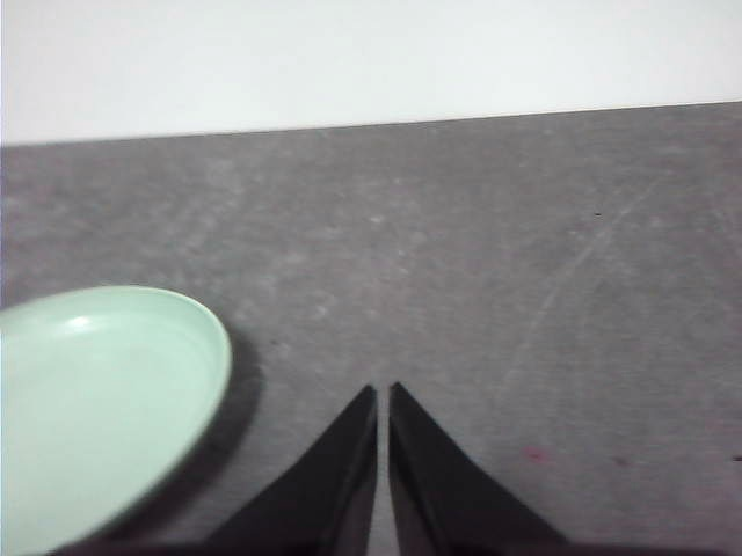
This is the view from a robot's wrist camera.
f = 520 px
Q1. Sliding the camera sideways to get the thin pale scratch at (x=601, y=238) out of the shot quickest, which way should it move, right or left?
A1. Left

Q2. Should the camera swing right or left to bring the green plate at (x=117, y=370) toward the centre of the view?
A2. Left

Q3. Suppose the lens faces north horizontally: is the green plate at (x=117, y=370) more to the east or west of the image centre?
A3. West

